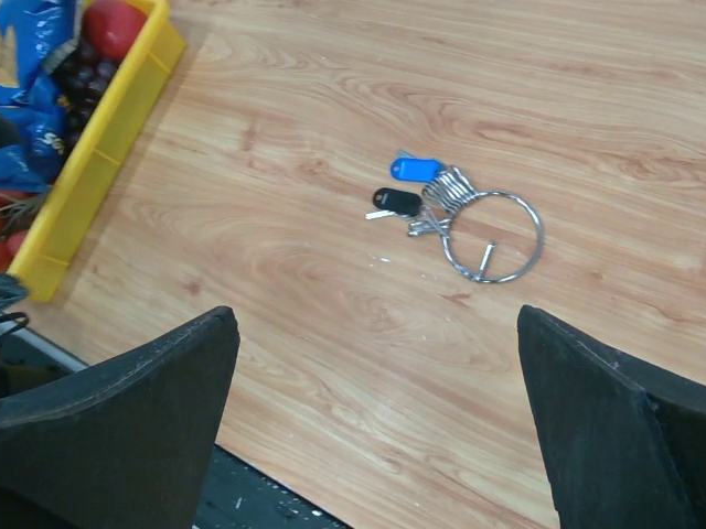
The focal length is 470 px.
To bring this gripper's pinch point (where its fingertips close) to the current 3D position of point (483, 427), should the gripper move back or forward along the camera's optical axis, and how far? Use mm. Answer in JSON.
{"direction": "forward", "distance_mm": 215}

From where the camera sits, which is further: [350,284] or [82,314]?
[82,314]

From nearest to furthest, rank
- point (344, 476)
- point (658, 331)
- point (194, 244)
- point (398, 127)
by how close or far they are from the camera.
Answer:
point (658, 331) < point (344, 476) < point (398, 127) < point (194, 244)

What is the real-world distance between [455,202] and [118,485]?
37.0 centimetres

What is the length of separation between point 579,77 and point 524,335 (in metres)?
0.372

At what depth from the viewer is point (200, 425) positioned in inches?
4.78

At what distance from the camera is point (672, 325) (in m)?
0.343

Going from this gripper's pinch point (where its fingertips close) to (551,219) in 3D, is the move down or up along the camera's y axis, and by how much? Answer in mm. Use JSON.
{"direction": "up", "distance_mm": 55}

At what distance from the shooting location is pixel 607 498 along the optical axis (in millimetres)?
89

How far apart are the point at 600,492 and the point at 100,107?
55.6cm

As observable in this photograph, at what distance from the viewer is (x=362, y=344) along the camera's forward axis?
0.413 metres

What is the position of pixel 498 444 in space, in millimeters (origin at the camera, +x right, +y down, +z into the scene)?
(112, 139, 359)

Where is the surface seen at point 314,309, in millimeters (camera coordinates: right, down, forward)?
(-34, 41, 436)

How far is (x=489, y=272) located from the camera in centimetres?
39.6

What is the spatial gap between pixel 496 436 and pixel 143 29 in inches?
21.16

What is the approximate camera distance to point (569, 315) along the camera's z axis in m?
0.367

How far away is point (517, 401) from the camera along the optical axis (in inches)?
14.25

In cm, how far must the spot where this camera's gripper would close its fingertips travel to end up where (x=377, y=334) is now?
26.6

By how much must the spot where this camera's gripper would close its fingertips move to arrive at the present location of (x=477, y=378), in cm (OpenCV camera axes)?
(9.8, 7.5, 22.7)

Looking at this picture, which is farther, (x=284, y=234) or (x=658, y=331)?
(x=284, y=234)

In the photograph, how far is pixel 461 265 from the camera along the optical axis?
40.5 centimetres

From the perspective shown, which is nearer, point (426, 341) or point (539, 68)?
point (426, 341)

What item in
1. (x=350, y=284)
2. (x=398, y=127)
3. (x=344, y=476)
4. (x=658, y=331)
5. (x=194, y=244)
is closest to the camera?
(x=658, y=331)

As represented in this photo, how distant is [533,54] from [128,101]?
42.8 centimetres

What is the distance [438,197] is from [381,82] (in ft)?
0.484

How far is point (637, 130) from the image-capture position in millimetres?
389

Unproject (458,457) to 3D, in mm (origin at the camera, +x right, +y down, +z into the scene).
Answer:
(82, 151, 365)
